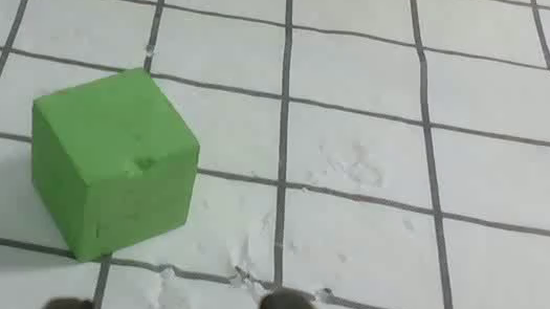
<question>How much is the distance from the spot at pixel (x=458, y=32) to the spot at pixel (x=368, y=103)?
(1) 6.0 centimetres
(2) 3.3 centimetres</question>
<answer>1</answer>
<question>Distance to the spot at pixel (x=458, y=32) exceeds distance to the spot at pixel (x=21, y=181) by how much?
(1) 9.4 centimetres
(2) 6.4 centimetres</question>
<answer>1</answer>
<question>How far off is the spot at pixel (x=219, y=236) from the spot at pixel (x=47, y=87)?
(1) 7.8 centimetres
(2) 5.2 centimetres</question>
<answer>1</answer>
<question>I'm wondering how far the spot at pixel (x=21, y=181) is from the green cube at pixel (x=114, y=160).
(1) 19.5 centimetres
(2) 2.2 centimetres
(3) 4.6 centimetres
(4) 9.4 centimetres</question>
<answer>3</answer>
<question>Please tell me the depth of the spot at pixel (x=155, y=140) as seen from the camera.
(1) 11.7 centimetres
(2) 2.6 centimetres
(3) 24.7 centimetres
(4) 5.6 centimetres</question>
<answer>3</answer>
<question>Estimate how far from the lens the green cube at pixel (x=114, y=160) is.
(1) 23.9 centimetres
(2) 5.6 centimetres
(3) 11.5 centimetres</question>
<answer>1</answer>
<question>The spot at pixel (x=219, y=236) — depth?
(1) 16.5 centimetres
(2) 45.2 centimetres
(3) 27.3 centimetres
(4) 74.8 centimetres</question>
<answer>3</answer>
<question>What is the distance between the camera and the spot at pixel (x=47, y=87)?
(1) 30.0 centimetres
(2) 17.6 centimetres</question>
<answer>1</answer>
